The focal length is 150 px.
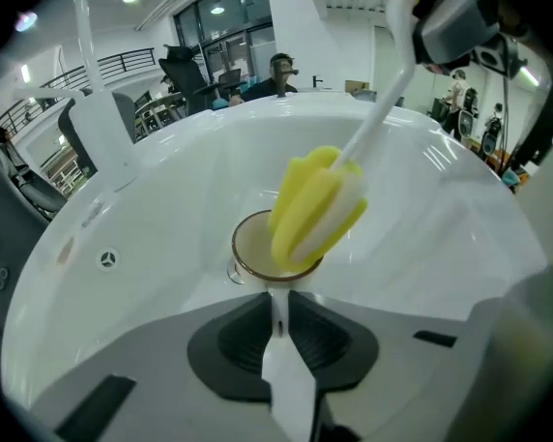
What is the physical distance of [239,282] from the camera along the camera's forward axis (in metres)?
0.208

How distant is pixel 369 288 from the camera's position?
16.9 centimetres

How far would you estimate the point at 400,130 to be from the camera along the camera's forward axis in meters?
0.158

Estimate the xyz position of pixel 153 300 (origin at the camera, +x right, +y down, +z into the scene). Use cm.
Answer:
(-16.2, 10.4, 14.2)

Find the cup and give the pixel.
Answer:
(254,257)

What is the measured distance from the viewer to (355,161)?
0.070 m

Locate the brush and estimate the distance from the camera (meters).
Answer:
(316, 208), 0.095 meters

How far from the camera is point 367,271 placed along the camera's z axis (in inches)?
7.22

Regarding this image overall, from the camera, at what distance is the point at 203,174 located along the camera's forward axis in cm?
21.8

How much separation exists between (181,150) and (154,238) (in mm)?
127

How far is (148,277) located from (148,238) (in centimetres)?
5.0

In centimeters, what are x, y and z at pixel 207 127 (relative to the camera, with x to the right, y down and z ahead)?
(-12.4, -17.0, 22.3)

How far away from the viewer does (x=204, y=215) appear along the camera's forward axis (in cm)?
22.6

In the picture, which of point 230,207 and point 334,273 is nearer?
point 334,273

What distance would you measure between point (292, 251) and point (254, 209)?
0.194m

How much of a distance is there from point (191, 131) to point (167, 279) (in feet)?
0.803

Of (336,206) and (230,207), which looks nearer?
(336,206)

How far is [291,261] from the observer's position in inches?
4.29

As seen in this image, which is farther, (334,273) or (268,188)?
(268,188)
